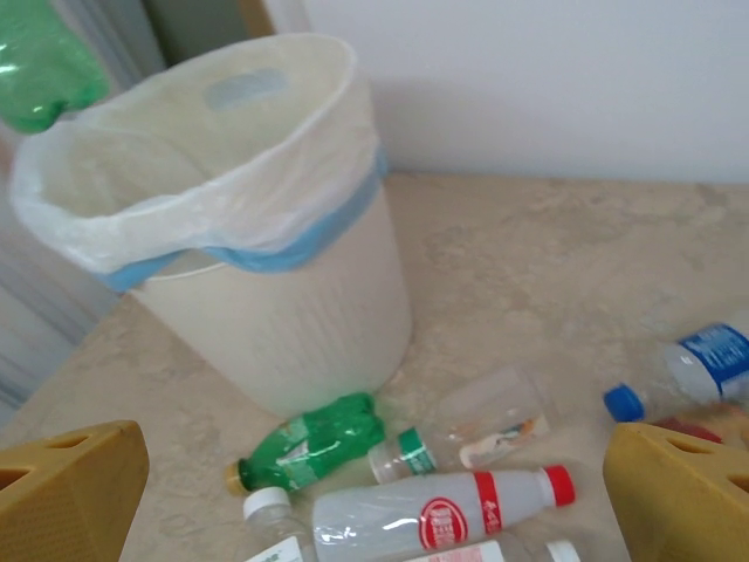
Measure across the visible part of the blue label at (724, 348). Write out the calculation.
Physical span ≈ 4.1 cm
Edges: (704, 366), (742, 334)
Span in pixels = √((742 − 704)² + (366 − 334)²) = 50 px
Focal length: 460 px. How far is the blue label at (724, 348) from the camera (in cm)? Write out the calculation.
Distance = focal length × physical span ÷ span in pixels = 460 × 4.1 ÷ 50 = 37.7 cm
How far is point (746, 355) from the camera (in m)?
0.357
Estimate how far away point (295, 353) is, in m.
0.384
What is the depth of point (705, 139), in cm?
53.9
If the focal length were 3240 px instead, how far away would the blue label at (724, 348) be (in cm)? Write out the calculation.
Distance = focal length × physical span ÷ span in pixels = 3240 × 4.1 ÷ 50 = 265.7 cm
